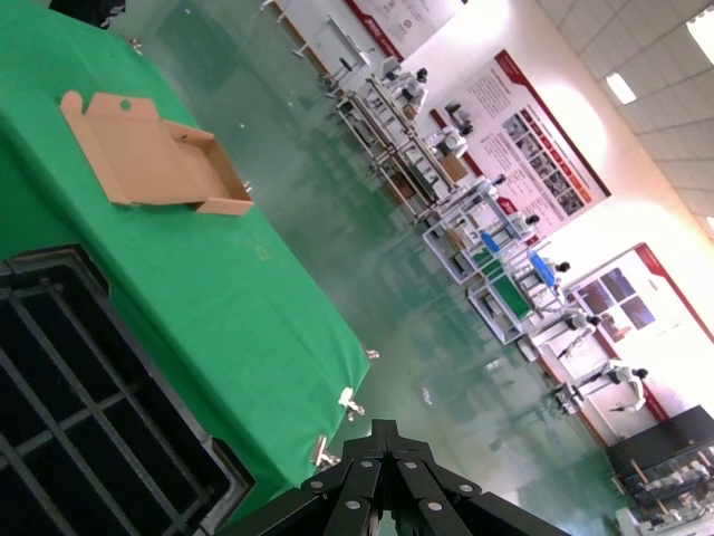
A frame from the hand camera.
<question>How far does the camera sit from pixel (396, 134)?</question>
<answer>About 691.7 centimetres from the camera.</answer>
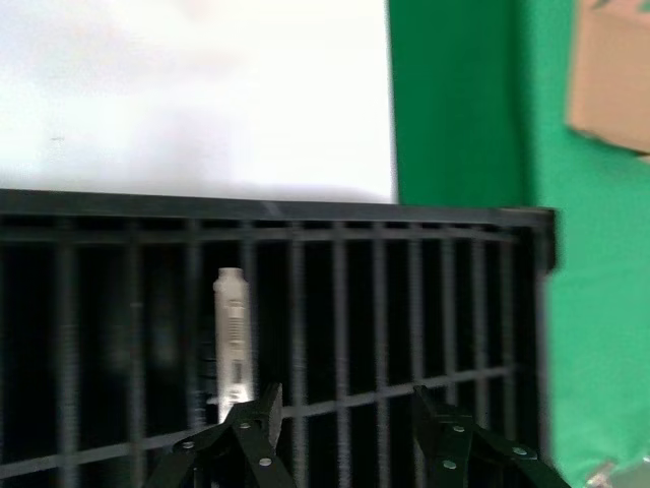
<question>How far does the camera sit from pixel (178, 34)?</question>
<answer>About 39.3 centimetres from the camera.</answer>
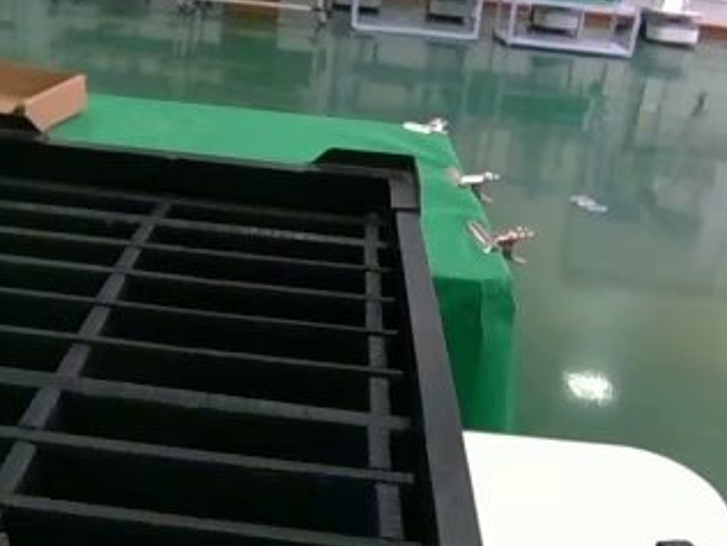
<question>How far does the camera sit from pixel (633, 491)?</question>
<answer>About 55.5 centimetres from the camera.</answer>
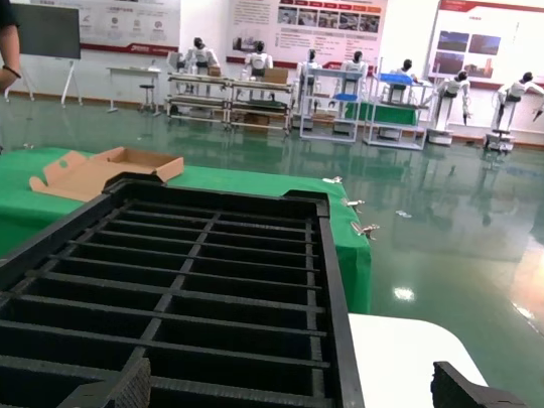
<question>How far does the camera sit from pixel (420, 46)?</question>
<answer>About 776.0 centimetres from the camera.</answer>
